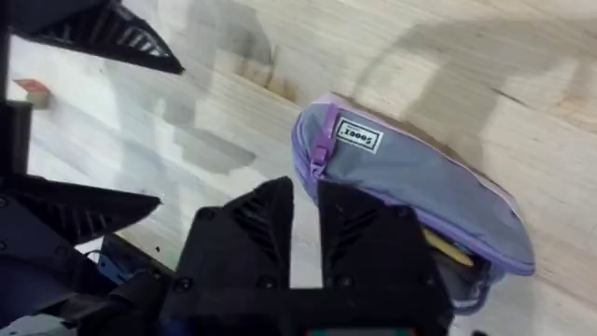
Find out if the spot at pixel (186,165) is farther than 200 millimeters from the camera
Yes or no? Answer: yes
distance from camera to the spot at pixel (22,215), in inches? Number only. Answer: 8.5
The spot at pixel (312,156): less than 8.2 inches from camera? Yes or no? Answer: no
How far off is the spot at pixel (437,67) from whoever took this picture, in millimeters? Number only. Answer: 307
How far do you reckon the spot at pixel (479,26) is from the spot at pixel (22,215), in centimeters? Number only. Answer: 36.6
